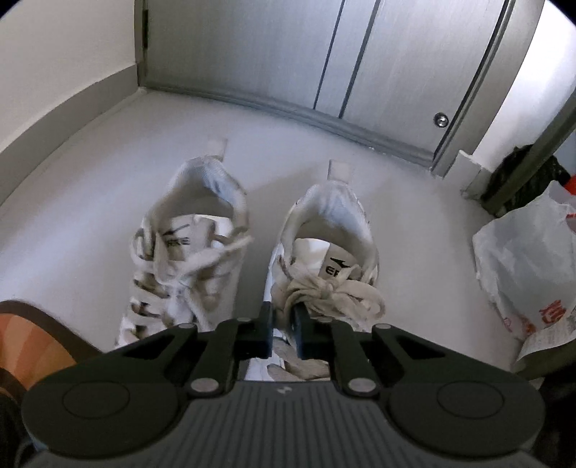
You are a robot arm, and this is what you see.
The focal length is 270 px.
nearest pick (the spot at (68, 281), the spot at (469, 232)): the spot at (68, 281)
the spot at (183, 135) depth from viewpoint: 16.4in
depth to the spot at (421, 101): 15.9in
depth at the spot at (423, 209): 16.4in
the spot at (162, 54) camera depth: 18.1in
